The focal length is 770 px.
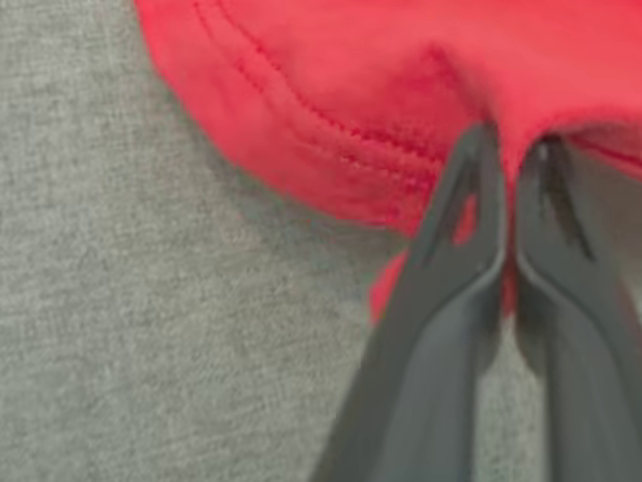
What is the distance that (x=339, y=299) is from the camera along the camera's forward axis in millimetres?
162

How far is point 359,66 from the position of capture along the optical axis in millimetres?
158

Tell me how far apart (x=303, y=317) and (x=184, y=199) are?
34 millimetres

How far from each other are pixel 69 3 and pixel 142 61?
0.070 feet

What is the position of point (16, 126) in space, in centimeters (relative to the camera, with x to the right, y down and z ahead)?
(-6.1, -2.4, 16.7)

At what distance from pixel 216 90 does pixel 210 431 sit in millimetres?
68

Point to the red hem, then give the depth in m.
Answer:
[358,143], 0.156 m

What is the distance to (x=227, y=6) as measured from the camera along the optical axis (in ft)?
0.579

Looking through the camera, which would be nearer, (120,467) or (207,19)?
(120,467)

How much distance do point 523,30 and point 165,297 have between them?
0.102m

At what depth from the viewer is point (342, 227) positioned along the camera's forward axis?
166 millimetres

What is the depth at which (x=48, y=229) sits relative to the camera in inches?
6.39

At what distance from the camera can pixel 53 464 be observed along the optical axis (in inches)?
6.03

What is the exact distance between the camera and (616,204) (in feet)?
0.555

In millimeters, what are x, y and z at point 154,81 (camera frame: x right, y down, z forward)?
(-36, -35, 172)

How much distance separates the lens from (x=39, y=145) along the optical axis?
0.546 feet
